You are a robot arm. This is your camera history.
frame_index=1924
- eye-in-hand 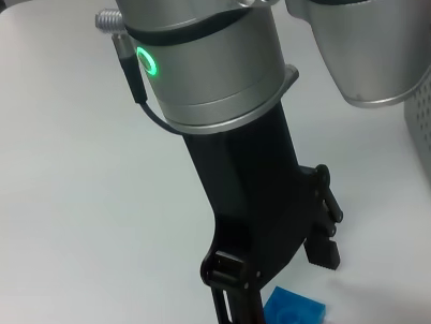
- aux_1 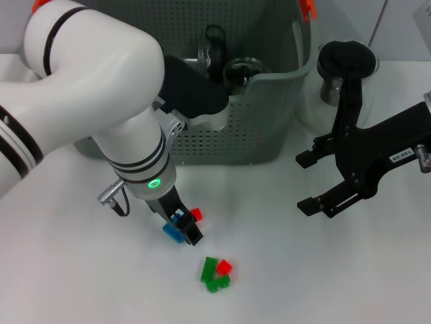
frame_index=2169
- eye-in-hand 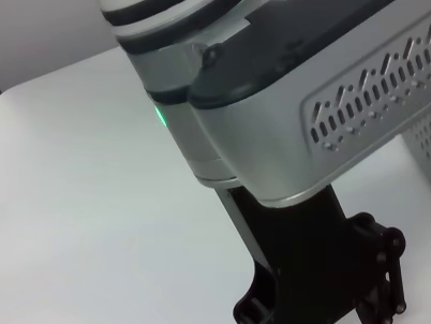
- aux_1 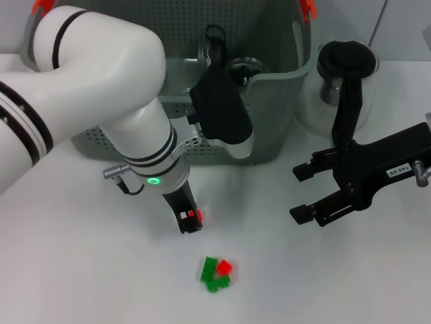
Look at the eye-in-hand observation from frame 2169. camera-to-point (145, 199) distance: 53 cm
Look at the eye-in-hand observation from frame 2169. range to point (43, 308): 47 cm
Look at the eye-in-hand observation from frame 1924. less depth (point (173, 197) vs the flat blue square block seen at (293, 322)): The flat blue square block seen at (293, 322)
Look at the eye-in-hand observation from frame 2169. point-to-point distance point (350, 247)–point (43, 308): 27 cm
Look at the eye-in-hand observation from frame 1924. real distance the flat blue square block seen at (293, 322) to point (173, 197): 14 cm
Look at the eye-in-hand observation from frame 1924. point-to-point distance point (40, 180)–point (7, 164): 4 cm
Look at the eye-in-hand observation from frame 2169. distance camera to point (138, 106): 65 cm
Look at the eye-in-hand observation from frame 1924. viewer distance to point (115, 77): 60 cm
